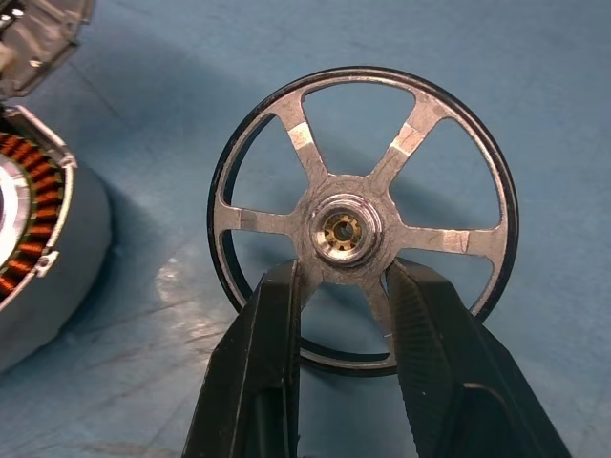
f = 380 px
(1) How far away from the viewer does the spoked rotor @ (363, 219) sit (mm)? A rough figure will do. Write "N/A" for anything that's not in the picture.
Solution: 93 mm
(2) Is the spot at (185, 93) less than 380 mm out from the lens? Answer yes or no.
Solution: yes
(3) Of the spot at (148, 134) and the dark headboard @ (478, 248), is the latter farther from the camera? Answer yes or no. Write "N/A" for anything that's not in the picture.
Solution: N/A
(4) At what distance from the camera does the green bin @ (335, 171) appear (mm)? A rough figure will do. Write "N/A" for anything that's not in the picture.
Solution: N/A
